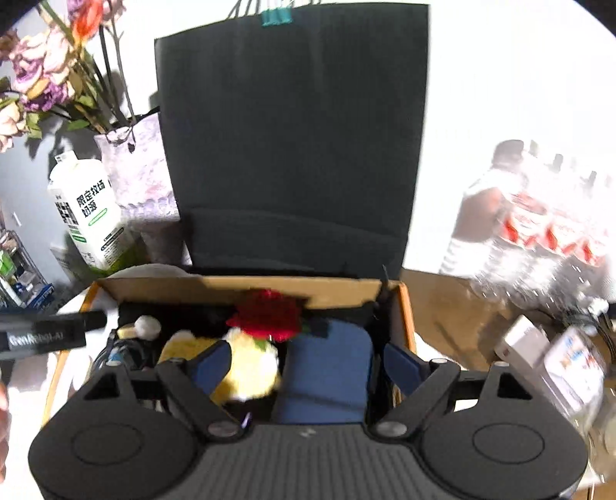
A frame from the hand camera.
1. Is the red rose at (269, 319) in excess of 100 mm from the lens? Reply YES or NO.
YES
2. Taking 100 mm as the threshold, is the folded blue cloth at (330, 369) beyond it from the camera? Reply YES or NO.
YES
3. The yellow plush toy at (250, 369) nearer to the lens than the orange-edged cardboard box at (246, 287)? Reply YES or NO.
YES
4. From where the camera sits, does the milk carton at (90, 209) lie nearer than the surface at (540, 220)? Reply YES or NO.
NO
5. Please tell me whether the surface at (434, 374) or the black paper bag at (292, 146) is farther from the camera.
The black paper bag at (292, 146) lies farther out.
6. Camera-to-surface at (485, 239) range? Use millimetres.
It's about 336 mm away.
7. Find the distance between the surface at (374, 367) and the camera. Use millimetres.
Approximately 223 mm.
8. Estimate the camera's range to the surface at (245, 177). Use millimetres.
Approximately 261 mm.
